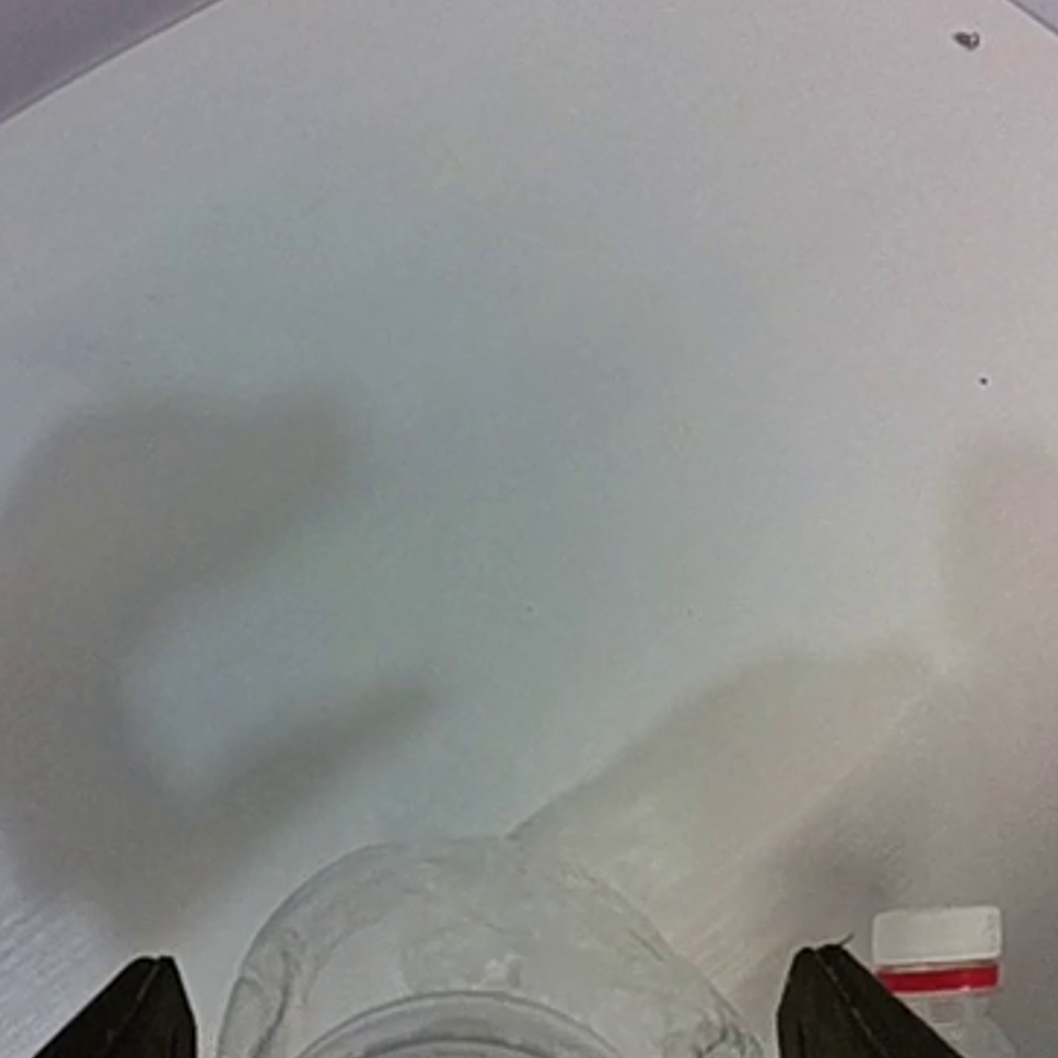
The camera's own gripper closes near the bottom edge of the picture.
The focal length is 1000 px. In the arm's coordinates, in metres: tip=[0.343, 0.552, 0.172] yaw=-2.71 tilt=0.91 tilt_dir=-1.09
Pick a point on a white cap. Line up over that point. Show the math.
White cap: pixel (913, 934)
Where the gripper would land: (514, 996)
Offset right in the image ~ 0.090 m
Offset up in the image ~ 0.004 m
Image right, in the arm's axes = (cos(yaw), sin(yaw)) = (cos(-2.71), sin(-2.71)) = (-0.908, -0.418)
Image up, in the arm's axes = (-sin(yaw), cos(yaw)) = (0.418, -0.908)
Move = offset right * image right + offset up * image up = 0.090 * (-0.908, -0.418) + 0.004 * (0.418, -0.908) = (-0.080, -0.041) m
New position = tip + move = (0.343, 0.552) + (-0.080, -0.041) = (0.263, 0.511) m
Distance to move = sqrt((-0.080)**2 + (-0.041)**2) = 0.090 m
Lined up already (within 0.02 m)? 0.090 >= 0.02, so no
